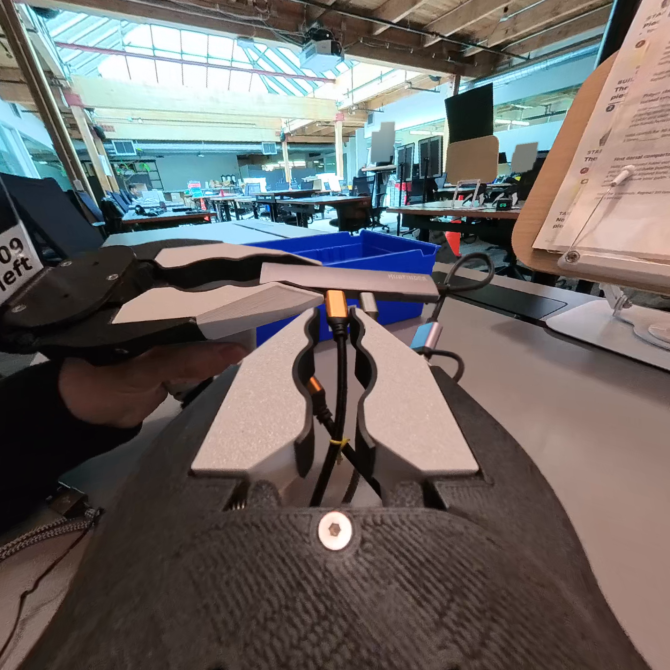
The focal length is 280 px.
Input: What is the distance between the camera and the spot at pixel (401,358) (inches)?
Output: 3.8
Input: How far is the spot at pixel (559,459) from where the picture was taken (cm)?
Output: 20.1
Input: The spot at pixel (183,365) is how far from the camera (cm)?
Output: 16.6
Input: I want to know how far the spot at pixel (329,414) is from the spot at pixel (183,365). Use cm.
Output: 9.2
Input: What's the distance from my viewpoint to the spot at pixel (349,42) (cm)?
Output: 478.8
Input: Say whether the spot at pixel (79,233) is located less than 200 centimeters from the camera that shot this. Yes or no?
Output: Yes
